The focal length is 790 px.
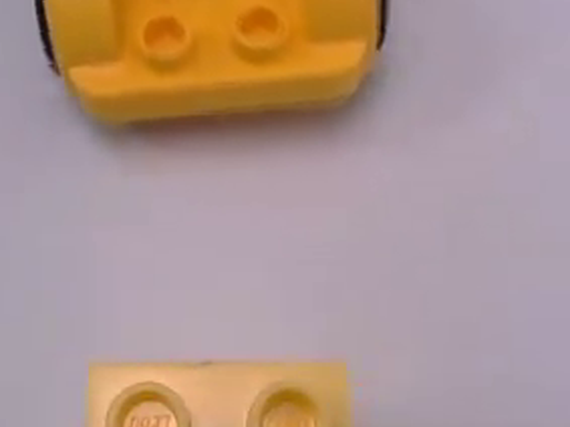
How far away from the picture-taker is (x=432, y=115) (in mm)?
154

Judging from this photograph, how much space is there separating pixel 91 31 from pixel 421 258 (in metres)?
0.069

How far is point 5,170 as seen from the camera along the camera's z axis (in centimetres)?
15.0

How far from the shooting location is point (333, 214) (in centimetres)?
14.5

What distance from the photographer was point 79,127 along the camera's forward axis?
6.04 inches

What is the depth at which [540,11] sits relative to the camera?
6.45 inches

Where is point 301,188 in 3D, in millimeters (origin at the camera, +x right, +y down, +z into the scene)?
(3, -5, 148)

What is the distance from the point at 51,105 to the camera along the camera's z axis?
0.511ft

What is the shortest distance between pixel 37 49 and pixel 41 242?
44mm

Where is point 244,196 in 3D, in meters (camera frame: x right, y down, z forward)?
(-0.008, -0.003, 0.147)

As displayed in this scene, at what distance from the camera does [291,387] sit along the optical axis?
0.308ft

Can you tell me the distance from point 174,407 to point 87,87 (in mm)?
65

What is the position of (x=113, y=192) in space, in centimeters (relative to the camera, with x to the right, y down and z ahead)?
(-3.2, -0.4, 14.7)

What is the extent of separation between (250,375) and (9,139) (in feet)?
0.273

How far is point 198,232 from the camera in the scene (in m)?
0.144

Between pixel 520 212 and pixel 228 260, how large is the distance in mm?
53

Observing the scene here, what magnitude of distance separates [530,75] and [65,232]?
0.308 feet

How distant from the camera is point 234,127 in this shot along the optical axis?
0.153m
